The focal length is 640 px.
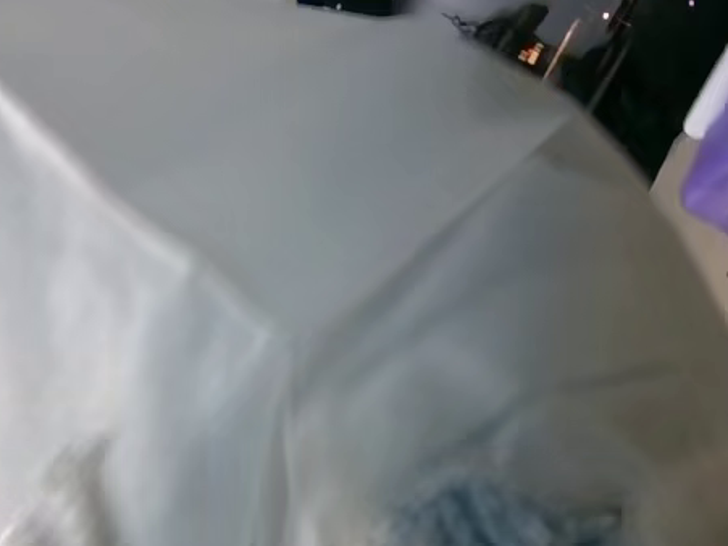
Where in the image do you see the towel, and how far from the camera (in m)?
(497,545), 0.046 m

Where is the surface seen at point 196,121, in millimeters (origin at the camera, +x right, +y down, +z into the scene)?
(-23, -20, 90)

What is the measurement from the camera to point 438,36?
0.298 ft

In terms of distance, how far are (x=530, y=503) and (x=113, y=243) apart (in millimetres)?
59

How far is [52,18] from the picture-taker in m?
0.16

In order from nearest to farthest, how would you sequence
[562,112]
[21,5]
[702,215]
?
[562,112]
[21,5]
[702,215]

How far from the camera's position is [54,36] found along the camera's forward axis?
15.4 cm

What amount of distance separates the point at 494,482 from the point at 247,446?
26 mm

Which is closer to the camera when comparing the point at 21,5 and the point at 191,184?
the point at 191,184

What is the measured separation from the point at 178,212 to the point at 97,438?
0.03m

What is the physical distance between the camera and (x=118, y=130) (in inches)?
3.58

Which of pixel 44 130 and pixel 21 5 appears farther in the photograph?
pixel 21 5

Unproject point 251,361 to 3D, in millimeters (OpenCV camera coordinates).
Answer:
(-11, 9, 62)

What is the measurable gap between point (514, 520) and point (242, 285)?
0.04 meters

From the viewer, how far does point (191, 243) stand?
0.07 metres

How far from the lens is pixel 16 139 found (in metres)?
0.10

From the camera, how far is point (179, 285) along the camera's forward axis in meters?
0.07

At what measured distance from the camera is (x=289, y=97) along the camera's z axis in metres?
0.09
